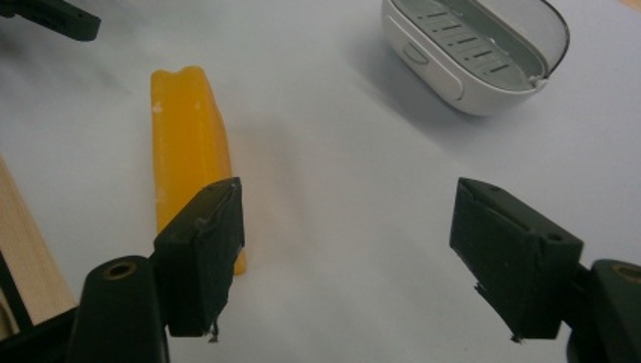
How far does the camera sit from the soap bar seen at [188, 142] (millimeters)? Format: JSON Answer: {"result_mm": 160}
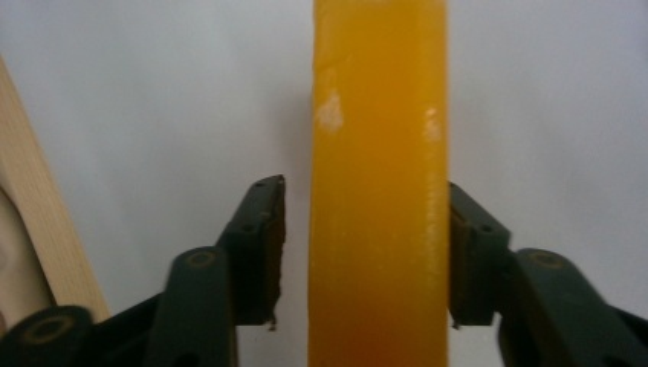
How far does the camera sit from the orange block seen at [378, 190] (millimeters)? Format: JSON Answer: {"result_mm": 64}
